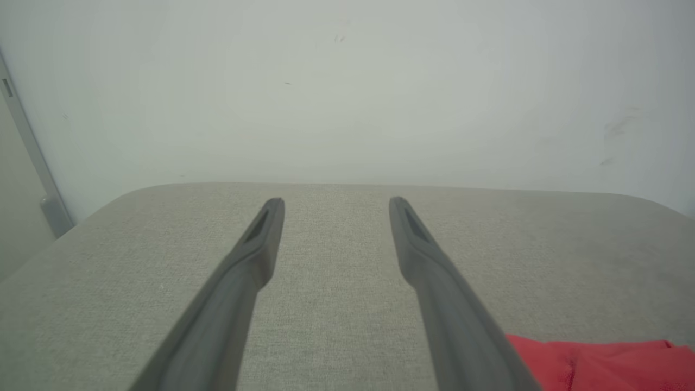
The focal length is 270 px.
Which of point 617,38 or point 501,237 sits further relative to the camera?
point 617,38

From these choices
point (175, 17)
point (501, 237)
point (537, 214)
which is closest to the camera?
point (501, 237)

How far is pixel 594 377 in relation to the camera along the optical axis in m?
0.185

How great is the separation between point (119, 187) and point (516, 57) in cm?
100.4

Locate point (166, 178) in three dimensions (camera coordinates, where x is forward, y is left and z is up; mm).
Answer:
(665, 454, 19)

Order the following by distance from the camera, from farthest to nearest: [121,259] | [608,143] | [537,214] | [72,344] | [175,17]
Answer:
[608,143], [175,17], [537,214], [121,259], [72,344]

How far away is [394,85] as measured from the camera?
58.0 centimetres

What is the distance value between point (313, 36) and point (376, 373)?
1.840ft

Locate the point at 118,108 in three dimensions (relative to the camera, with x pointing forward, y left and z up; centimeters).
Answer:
(58.2, 51.2, 17.6)

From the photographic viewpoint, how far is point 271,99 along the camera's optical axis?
1.915ft

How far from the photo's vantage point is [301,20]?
517 millimetres

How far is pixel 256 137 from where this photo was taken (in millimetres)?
621

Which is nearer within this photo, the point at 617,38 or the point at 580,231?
the point at 580,231

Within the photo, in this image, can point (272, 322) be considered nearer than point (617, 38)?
Yes

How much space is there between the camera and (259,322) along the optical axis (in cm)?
23.3

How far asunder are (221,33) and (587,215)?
74.3cm

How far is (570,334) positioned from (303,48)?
1.955ft

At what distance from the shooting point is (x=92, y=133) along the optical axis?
23.93 inches

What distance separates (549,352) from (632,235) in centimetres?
31.6

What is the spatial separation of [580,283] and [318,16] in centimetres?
58.9

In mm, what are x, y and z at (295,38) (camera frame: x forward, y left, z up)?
(530, 101, 297)

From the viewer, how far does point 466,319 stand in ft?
0.199

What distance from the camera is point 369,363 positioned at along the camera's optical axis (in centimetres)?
20.9
